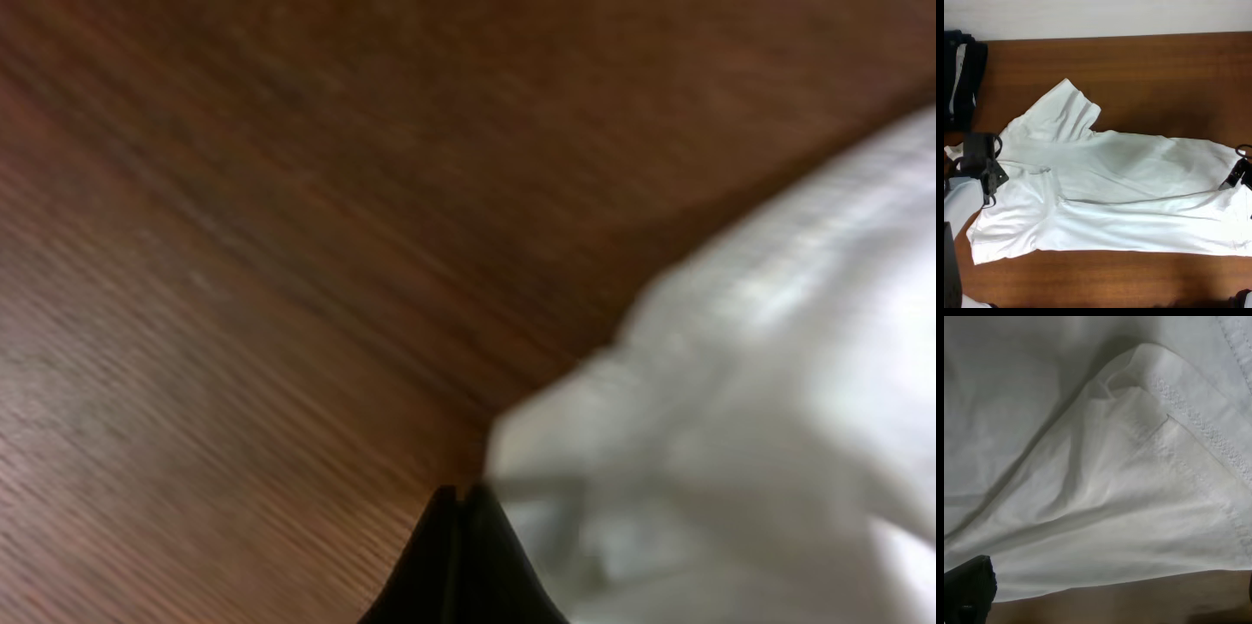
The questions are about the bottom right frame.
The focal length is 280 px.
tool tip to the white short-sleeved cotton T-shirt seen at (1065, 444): 3.8 inches
